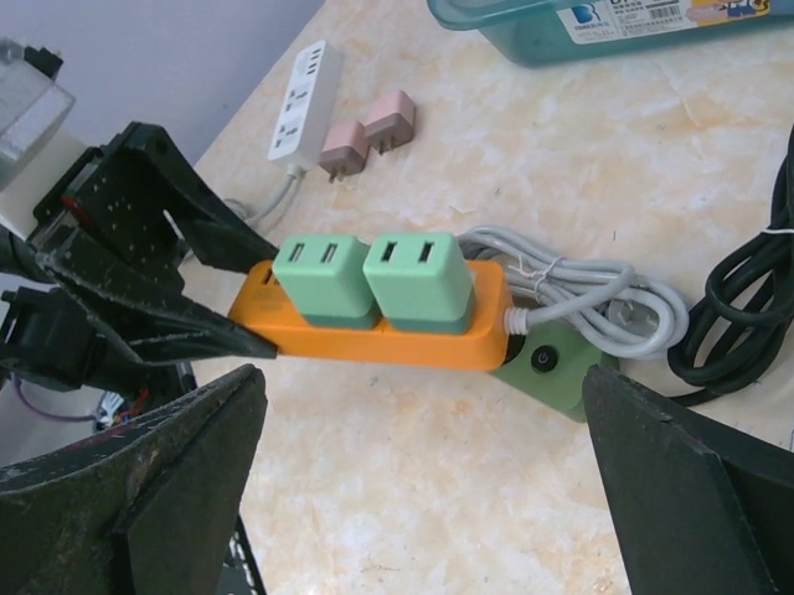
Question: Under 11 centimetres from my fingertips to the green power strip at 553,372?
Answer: no

